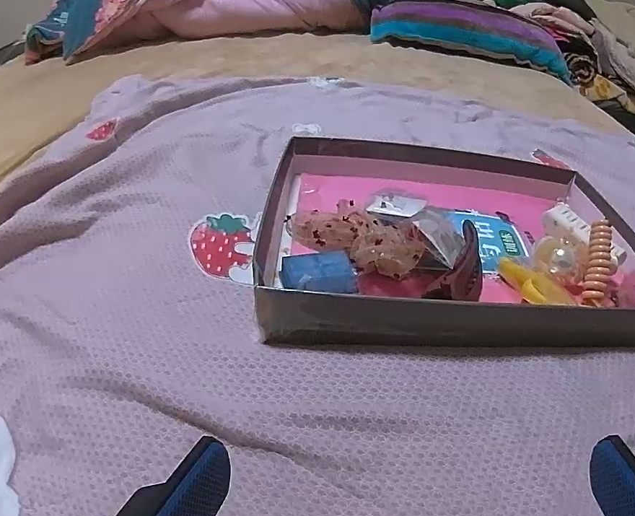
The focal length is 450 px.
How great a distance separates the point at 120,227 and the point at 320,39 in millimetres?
1006

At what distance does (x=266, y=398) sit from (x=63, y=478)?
0.389 feet

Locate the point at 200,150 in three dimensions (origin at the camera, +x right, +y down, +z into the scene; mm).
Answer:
(-121, -110, 432)

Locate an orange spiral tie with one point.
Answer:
(599, 251)

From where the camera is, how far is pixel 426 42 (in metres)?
1.118

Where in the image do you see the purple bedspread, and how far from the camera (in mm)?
(408,425), 208 mm

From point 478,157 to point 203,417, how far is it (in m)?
0.351

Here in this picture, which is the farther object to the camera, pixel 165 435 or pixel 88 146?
pixel 88 146

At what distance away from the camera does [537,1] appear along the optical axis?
145.4cm

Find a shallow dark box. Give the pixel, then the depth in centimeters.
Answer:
(466, 327), 24.0 centimeters

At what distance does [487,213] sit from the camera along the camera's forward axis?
386 millimetres

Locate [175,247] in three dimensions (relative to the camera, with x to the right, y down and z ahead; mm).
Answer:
(-106, -10, 320)

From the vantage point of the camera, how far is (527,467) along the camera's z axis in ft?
0.607

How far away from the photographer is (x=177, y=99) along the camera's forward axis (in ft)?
1.828

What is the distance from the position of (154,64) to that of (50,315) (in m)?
0.823

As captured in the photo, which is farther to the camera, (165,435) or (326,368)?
(326,368)

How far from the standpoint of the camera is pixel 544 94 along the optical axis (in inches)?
34.52

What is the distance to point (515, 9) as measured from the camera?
4.891 ft

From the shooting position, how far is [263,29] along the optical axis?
3.945 ft

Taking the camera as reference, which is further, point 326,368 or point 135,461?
point 326,368

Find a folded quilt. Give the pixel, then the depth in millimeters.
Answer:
[212, 3], 1097 millimeters
